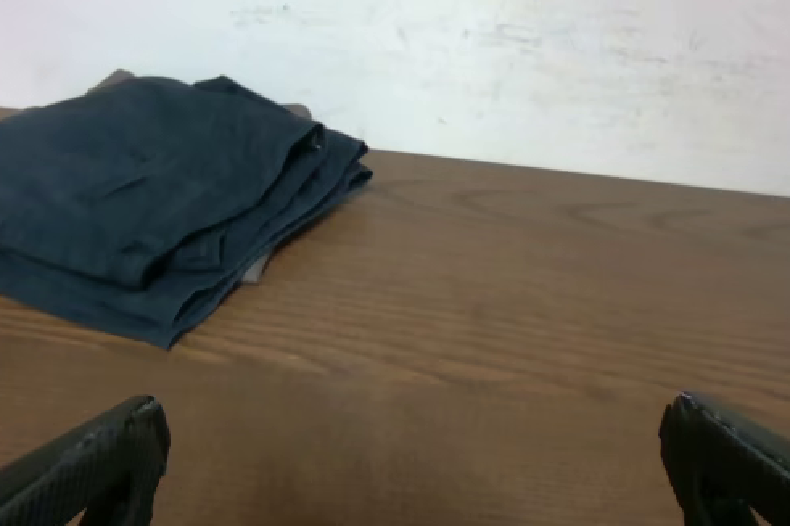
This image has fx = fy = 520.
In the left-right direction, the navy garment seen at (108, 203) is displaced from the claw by 22.4 cm left.
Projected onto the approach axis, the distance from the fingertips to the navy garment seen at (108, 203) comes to 27.8 cm.
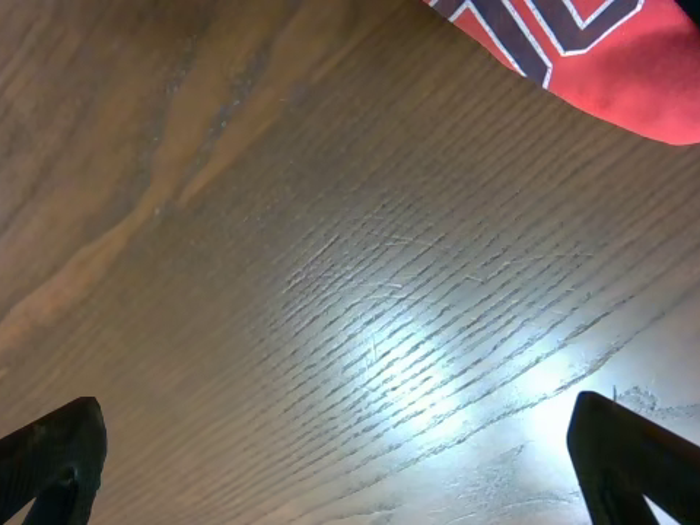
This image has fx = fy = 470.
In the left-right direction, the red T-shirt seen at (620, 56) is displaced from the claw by 9.4 cm right.
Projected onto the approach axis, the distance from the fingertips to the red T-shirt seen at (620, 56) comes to 9.7 cm.
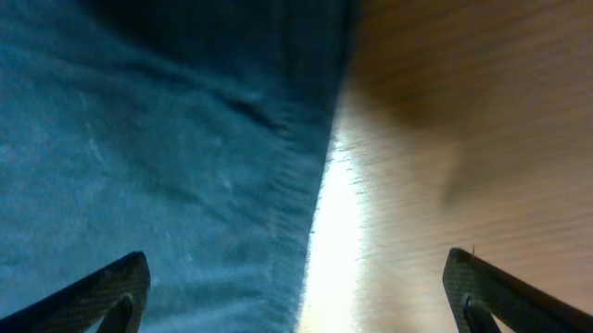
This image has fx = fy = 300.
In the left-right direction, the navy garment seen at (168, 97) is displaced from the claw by 3.9 cm left.
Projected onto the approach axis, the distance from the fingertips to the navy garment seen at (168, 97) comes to 2.2 cm.
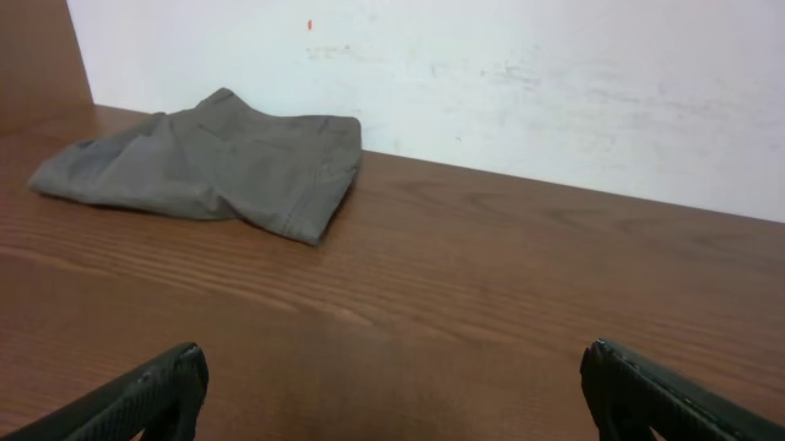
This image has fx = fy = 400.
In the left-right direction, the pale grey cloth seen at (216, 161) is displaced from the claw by 20.9 cm left.
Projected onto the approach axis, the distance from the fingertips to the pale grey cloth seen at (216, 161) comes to 37.7 cm.
